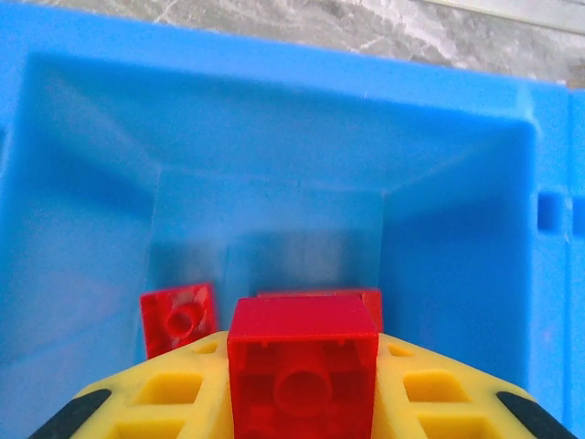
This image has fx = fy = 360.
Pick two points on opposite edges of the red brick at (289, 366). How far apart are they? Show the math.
Actual size ≈ 3.0 cm
Endpoints: (228, 366), (375, 366)
Size in the image = 375 - 228 = 147 px
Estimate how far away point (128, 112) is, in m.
0.113
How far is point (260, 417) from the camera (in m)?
0.090
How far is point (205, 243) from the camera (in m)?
0.188
